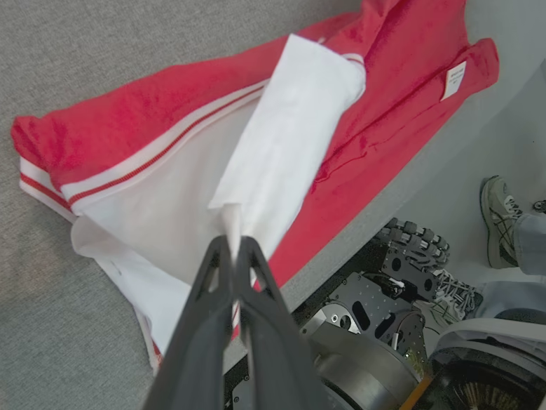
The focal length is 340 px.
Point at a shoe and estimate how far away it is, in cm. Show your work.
Pixel: (499, 206)
Edges: (497, 176), (509, 266)
Apparent span = √((509 - 497)² + (266 - 176)²) = 91 px
Real span ≈ 27.8 cm
Depth = focal length · real span / apparent span = 340 · 27.8 / 91 = 103.9 cm
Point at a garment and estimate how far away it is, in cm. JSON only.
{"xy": [91, 148], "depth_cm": 18.1}
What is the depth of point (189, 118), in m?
0.201
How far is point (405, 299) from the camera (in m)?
0.685
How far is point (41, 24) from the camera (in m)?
0.182
